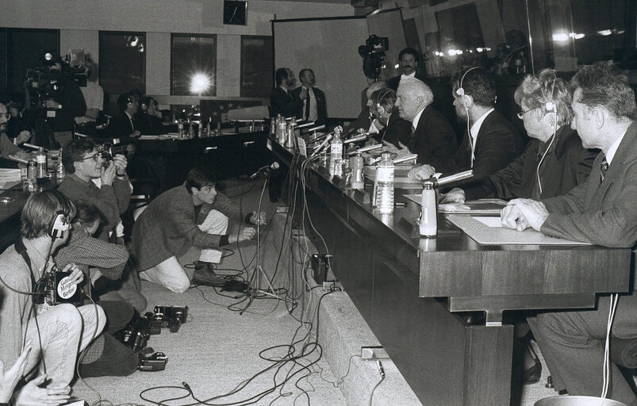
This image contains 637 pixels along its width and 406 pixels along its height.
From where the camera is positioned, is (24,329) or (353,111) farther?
(353,111)

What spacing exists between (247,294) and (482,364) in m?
2.76

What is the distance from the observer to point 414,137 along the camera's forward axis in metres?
4.27

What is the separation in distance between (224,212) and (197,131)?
143 inches

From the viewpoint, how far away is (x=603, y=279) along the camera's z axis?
1845mm

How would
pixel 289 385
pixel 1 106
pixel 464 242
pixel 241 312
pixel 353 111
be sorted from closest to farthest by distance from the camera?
pixel 464 242
pixel 289 385
pixel 241 312
pixel 1 106
pixel 353 111

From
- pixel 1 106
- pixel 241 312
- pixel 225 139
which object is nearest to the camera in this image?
pixel 241 312

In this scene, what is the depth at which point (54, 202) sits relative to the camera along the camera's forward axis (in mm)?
2594

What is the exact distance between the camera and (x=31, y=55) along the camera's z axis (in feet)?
39.8

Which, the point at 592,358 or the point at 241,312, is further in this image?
the point at 241,312

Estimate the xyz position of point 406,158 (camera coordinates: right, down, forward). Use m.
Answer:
(0.32, -0.16, 2.62)

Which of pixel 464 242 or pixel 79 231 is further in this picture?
pixel 79 231

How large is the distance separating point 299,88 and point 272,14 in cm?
358

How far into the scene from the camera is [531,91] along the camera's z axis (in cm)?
279

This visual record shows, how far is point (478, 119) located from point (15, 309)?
2200 mm

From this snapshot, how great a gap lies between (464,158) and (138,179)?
3.50 meters

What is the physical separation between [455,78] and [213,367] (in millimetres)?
1782

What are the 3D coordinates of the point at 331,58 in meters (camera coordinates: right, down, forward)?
(0.20, -2.29, 11.31)

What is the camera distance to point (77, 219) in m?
3.33

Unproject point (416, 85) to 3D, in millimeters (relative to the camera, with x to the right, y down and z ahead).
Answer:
(587, -703, 4266)

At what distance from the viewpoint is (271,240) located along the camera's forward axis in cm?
573

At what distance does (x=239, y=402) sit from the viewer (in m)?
2.81

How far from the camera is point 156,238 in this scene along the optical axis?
15.0ft
